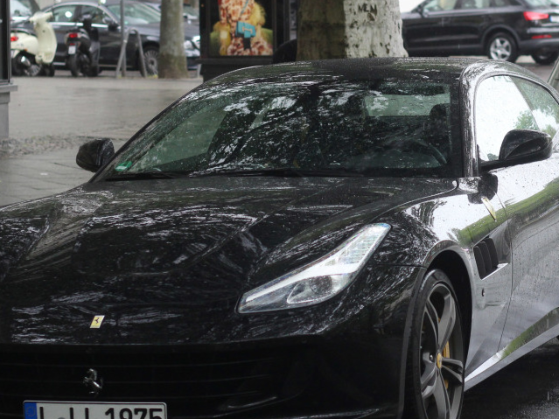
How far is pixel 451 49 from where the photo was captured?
103ft

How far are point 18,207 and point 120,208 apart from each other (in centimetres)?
50

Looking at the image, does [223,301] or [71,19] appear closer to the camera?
[223,301]

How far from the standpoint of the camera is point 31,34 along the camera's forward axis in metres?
30.0

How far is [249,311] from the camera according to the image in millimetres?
4900

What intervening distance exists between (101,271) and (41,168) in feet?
28.3

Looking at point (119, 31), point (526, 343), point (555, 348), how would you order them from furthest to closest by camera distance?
point (119, 31), point (555, 348), point (526, 343)

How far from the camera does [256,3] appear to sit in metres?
19.6

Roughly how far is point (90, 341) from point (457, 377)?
134 cm

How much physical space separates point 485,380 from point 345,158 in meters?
1.26

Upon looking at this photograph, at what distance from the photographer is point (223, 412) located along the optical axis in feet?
16.1

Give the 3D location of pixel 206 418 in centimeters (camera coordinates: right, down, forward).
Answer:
(-22, 64, 491)

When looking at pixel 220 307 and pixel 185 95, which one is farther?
pixel 185 95

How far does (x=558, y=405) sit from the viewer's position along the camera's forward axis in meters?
6.12

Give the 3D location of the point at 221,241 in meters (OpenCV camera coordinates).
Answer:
(-0.19, 0.11, 5.18)

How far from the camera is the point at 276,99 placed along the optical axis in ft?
20.9

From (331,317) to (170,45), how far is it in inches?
893

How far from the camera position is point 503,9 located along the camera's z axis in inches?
1209

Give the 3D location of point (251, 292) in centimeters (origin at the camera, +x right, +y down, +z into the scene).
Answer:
(-9, 26, 494)

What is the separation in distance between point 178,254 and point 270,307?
41cm

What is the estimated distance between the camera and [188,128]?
21.1 ft

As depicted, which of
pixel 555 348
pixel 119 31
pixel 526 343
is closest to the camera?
pixel 526 343

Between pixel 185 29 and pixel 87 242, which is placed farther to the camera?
pixel 185 29
